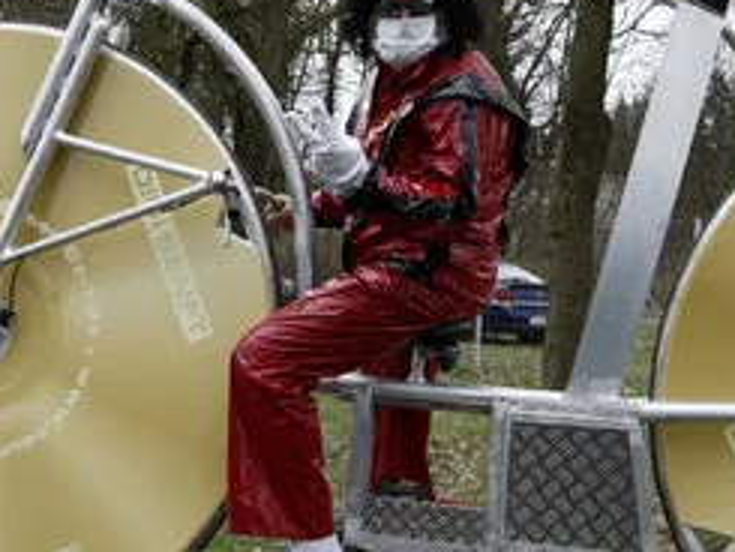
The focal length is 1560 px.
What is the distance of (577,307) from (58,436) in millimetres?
8205

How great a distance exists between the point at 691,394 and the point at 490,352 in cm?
1817

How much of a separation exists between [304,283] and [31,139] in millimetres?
930

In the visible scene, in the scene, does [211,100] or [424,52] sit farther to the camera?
[211,100]

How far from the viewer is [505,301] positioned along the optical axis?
26.1 meters

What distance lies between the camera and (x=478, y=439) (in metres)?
11.2

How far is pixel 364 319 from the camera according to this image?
4135mm

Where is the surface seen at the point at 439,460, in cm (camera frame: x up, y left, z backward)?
(-122, -48, -1045)

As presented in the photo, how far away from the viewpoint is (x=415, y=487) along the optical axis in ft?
14.7

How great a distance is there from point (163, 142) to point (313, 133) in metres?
0.75

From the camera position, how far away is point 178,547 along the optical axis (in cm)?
445

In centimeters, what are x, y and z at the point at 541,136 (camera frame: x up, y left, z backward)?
(240, -300, -2672)

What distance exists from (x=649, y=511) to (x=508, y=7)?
1731cm

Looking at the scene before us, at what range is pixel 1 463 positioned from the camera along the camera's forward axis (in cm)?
461

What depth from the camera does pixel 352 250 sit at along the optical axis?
4336 mm

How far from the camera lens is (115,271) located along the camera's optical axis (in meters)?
4.57

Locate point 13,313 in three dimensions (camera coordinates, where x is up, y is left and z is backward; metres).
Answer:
(-0.10, 1.02, -4.63)

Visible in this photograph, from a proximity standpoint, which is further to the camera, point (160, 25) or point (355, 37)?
point (160, 25)

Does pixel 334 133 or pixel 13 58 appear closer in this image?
pixel 334 133

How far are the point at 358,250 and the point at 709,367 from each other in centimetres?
100

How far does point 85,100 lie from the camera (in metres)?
4.64

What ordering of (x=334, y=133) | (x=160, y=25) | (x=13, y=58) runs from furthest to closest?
1. (x=160, y=25)
2. (x=13, y=58)
3. (x=334, y=133)

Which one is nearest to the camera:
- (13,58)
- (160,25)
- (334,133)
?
(334,133)
